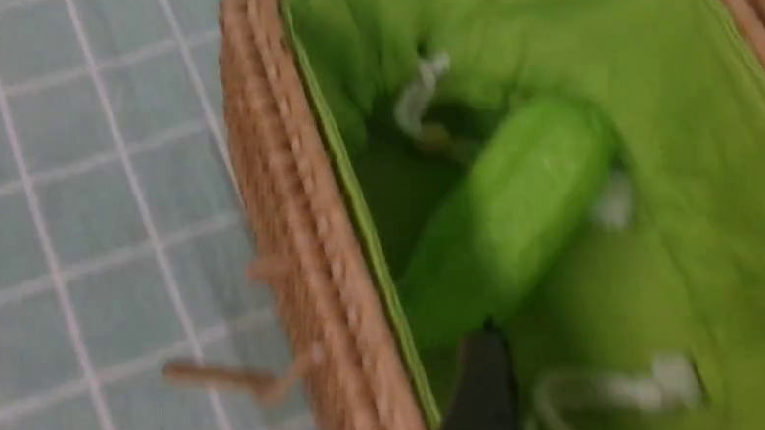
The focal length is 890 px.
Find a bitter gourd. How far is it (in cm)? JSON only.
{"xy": [515, 216], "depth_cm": 33.4}
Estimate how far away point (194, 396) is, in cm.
34.9
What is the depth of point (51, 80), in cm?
40.2
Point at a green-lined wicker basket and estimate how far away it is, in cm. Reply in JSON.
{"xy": [280, 138], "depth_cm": 26.1}
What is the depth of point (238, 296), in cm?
36.7
